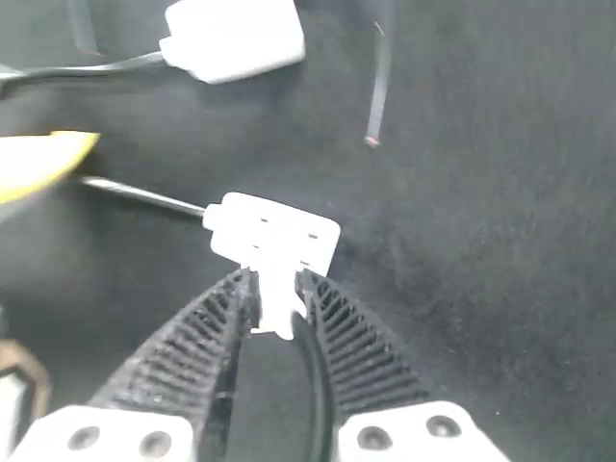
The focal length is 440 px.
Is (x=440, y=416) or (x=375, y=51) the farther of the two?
(x=375, y=51)

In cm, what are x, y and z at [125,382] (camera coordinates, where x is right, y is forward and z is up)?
(-3.4, 8.5, -3.1)

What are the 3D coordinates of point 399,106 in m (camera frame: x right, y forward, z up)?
(0.044, 0.198, 0.053)

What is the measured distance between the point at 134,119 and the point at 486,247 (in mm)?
171

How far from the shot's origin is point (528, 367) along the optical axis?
19.7 centimetres

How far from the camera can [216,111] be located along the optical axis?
201mm

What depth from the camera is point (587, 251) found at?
19.5 centimetres

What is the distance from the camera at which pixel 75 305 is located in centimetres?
20.5

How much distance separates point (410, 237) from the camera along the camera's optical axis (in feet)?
0.650

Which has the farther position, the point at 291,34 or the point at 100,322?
the point at 100,322

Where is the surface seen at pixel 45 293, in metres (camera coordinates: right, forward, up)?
(-0.120, 0.206, -0.032)

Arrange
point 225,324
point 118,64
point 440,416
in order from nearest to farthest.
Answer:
point 440,416 < point 225,324 < point 118,64

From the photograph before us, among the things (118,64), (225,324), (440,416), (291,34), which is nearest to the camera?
(440,416)

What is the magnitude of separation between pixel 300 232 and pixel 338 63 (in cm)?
8.0

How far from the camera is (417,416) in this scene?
7.7 cm

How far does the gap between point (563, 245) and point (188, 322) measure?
6.75 inches

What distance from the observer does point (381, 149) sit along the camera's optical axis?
0.198 meters

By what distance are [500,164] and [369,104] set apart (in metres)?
0.064

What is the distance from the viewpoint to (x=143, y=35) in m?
0.202

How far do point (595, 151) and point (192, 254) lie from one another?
18.6 centimetres

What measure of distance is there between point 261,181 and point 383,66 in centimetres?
7.6

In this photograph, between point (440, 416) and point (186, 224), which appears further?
point (186, 224)

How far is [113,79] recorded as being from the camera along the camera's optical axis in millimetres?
203
